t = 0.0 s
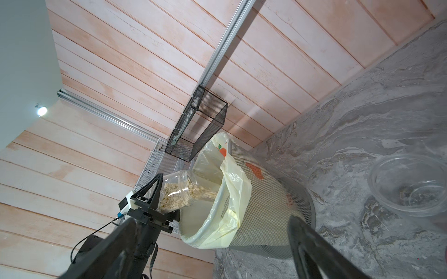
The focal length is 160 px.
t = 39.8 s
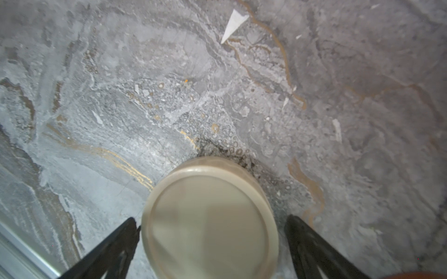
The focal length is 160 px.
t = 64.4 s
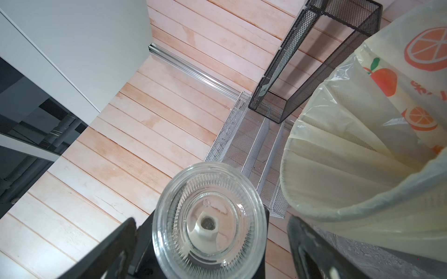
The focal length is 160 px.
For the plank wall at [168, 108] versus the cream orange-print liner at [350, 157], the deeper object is the plank wall.
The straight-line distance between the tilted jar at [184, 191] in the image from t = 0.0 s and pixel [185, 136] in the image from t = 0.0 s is 0.524 meters.
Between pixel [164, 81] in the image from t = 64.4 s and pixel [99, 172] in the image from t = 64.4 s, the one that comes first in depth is pixel [99, 172] in the image from t = 64.4 s.
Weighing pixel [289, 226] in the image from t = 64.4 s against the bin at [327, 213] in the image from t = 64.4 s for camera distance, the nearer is pixel [289, 226] in the image from t = 64.4 s.
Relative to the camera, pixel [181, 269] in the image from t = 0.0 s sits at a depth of 0.681 meters.
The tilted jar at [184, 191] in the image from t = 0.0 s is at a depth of 0.355 meters.
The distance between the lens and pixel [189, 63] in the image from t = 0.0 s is 0.589 meters.
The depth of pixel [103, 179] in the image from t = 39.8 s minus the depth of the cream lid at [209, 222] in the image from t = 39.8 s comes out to 0.040 meters.
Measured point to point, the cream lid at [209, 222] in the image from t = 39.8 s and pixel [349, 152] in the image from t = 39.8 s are 0.087 meters apart.
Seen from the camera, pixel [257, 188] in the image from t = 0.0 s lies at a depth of 0.337 meters.
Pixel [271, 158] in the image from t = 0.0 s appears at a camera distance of 0.643 meters.
